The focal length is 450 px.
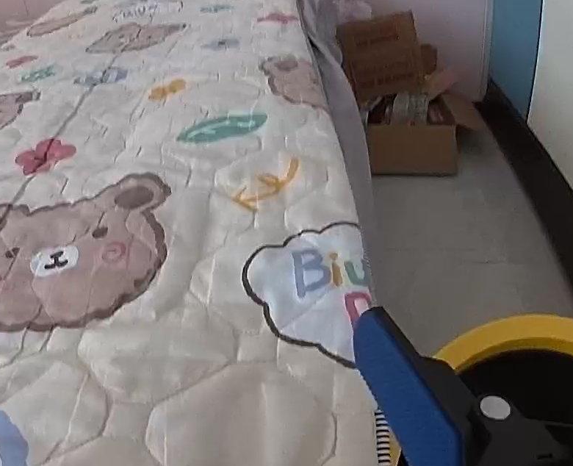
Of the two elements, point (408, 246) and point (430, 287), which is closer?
point (430, 287)

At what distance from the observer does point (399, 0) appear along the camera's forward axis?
1423 millimetres

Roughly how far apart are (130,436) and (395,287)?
0.926m

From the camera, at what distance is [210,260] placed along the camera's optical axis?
0.357 m

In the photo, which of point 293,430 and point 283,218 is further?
point 283,218

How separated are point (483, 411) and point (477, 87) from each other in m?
1.798

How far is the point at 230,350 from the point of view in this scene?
29.4 cm

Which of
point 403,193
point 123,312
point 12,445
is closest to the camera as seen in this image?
point 12,445

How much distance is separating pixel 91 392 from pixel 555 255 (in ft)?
4.083

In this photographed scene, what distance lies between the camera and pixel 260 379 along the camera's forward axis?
0.913ft

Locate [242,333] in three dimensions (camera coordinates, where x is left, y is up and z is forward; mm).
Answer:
(28, -69, 305)

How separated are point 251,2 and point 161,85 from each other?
50.7cm

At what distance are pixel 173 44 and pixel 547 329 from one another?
31.49 inches

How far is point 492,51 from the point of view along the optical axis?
1.465 m

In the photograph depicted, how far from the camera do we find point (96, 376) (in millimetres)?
269

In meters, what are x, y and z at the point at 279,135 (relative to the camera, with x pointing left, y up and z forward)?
(0.006, 0.109, 0.501)

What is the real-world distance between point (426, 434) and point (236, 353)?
0.725 ft

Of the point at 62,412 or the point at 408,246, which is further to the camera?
the point at 408,246

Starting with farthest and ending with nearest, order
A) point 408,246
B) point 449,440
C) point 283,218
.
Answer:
point 408,246 > point 283,218 > point 449,440

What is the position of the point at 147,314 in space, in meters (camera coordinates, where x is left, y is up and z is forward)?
(0.098, -0.061, 0.312)

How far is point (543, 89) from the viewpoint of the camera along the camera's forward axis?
44.51 inches

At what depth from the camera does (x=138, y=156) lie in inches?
19.30

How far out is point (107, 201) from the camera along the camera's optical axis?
41.7cm
